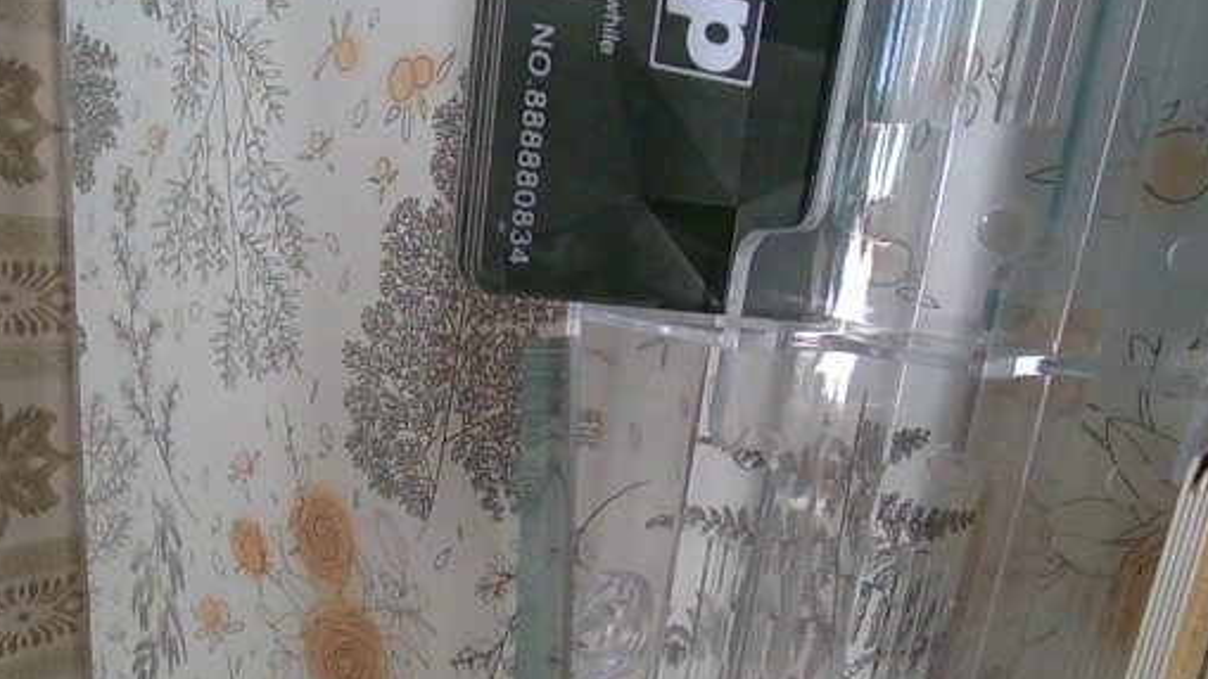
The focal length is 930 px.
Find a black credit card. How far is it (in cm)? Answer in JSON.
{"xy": [663, 81], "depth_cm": 10.9}
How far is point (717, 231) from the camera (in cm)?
11.6
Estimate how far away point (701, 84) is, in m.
0.11
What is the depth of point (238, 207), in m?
0.30
